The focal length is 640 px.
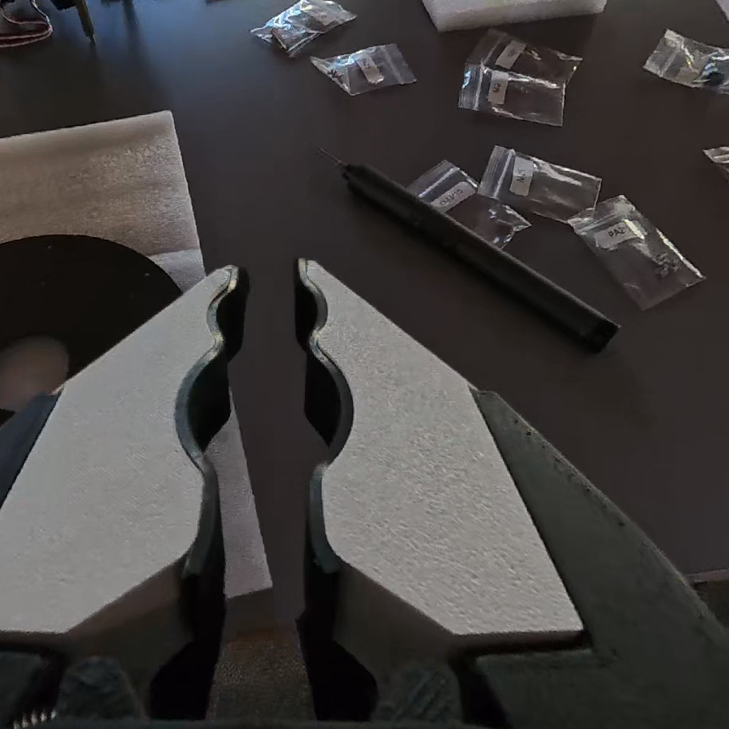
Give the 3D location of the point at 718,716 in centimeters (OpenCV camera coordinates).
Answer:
(3.0, 3.1, 6.5)

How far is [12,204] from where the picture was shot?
325mm

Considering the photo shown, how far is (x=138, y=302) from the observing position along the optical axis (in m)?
0.297

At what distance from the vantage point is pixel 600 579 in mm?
75

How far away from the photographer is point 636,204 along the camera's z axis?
1.206 feet

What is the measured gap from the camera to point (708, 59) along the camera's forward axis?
42.8cm

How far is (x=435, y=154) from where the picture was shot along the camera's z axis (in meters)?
0.374

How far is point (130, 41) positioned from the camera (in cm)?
40.4

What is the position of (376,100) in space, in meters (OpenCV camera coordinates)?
(0.003, -0.166, 0.394)

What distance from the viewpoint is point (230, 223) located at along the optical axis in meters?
0.336

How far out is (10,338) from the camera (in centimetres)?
28.2

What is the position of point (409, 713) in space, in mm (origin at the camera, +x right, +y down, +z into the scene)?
(3, 31, 60)
